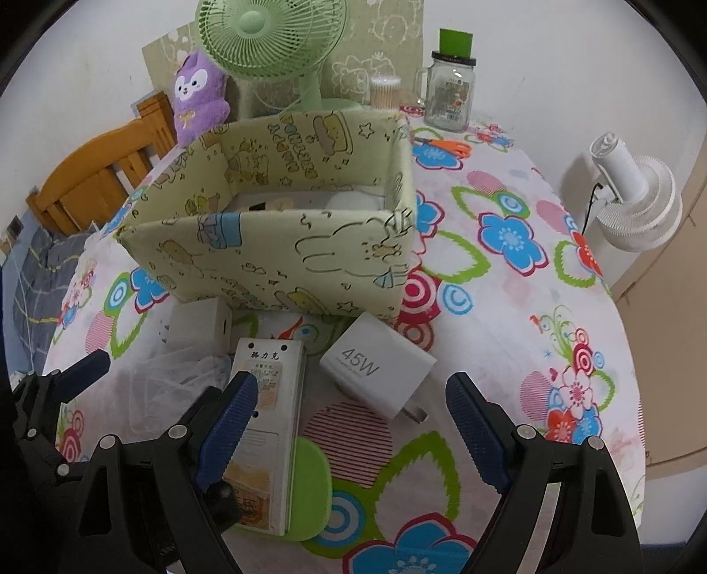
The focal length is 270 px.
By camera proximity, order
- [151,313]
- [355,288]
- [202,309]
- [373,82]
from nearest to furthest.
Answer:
[355,288] → [202,309] → [151,313] → [373,82]

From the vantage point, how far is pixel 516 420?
0.489 ft

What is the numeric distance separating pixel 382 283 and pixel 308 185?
165 millimetres

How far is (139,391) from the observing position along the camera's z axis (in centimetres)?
17.2

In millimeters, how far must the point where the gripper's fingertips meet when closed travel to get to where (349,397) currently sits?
47

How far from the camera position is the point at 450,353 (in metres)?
0.180

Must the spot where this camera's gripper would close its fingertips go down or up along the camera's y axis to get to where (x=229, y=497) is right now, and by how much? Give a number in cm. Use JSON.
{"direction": "down", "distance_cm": 3.6}

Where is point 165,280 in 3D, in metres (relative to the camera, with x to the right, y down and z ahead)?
(-0.145, -0.017, 0.177)

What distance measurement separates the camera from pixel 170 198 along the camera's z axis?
0.178m

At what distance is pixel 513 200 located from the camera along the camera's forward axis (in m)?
0.268

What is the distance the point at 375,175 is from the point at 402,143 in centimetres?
8.9

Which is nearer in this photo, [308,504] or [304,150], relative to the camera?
[308,504]

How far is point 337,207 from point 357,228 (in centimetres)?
11.8

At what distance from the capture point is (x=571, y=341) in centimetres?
17.3

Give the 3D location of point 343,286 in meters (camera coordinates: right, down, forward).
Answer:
(-0.005, -0.009, 0.156)

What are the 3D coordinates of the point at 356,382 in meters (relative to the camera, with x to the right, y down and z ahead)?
(0.003, 0.045, 0.149)

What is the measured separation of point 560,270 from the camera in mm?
212

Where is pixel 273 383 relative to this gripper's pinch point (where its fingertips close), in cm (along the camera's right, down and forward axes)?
(-4.6, 1.1, 2.0)

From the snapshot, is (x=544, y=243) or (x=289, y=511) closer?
(x=289, y=511)

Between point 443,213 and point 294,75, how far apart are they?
0.285 m

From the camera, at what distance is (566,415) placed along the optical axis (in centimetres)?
14.3

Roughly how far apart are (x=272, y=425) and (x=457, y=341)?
0.442ft

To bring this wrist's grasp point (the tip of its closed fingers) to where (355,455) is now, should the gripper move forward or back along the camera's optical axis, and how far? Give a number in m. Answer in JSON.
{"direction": "forward", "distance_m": 0.020}

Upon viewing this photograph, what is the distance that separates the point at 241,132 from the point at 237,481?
0.283m

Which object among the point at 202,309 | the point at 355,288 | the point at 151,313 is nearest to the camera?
the point at 355,288

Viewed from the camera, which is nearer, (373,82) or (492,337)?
(492,337)

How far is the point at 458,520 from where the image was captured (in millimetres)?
119
